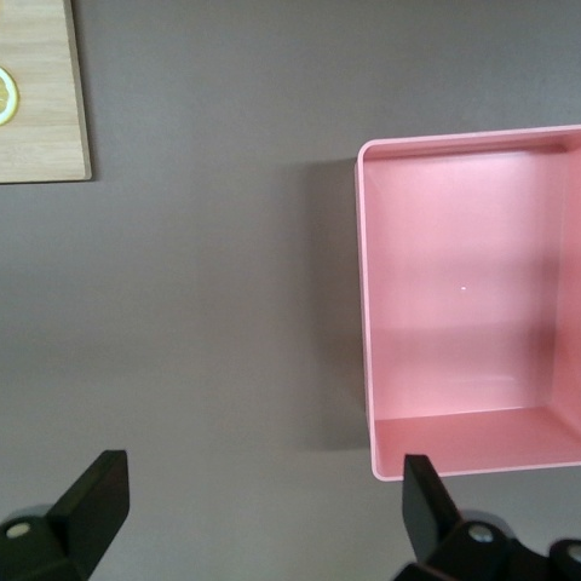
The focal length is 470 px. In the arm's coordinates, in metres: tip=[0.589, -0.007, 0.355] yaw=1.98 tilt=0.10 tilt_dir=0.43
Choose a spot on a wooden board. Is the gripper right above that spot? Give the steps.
Wooden board: pixel (40, 145)
Where the gripper would land: (286, 278)
Offset right in the image ≈ -0.239 m
Offset up in the image ≈ 0.142 m
Image right, in the arm's axes = (cos(yaw), sin(yaw)) = (cos(1.98), sin(1.98)) = (-0.398, 0.917)
Image up, in the arm's axes = (-sin(yaw), cos(yaw)) = (-0.917, -0.398)
Move = offset right * image right + offset up * image up = -0.239 * (-0.398, 0.917) + 0.142 * (-0.917, -0.398) = (-0.035, -0.276) m
New position = tip + move = (0.589, -0.007) + (-0.035, -0.276) = (0.554, -0.283) m
Distance to move = sqrt((-0.035)^2 + (-0.276)^2) = 0.278 m
Lined up (within 0.02 m)? 0.278 >= 0.02, so no
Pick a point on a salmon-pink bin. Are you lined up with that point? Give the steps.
Salmon-pink bin: pixel (498, 235)
Where the gripper would land: (286, 278)
Offset right in the image ≈ 0.227 m
Offset up in the image ≈ 0.043 m
Image right, in the arm's axes = (cos(yaw), sin(yaw)) = (cos(1.98), sin(1.98)) = (-0.398, 0.917)
Image up, in the arm's axes = (-sin(yaw), cos(yaw)) = (-0.917, -0.398)
Move = offset right * image right + offset up * image up = 0.227 * (-0.398, 0.917) + 0.043 * (-0.917, -0.398) = (-0.130, 0.191) m
New position = tip + move = (0.589, -0.007) + (-0.130, 0.191) = (0.459, 0.184) m
Distance to move = sqrt((-0.130)^2 + 0.191^2) = 0.231 m
Lined up (within 0.02 m)? 0.231 >= 0.02, so no
